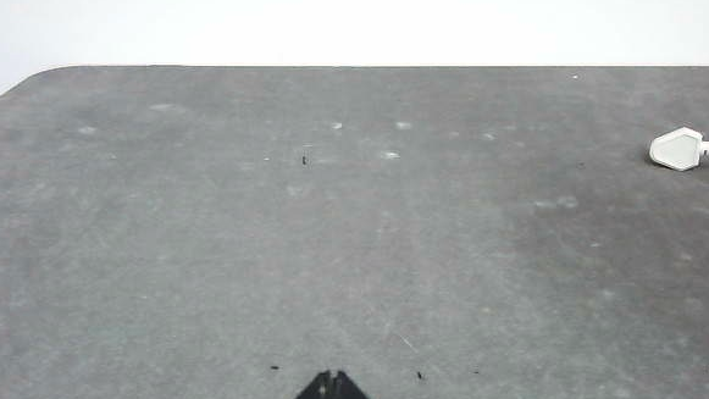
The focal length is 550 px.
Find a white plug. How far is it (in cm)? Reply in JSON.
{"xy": [679, 149], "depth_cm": 45.1}
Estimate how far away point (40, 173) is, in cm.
44.8
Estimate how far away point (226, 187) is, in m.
0.429
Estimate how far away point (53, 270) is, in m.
0.342
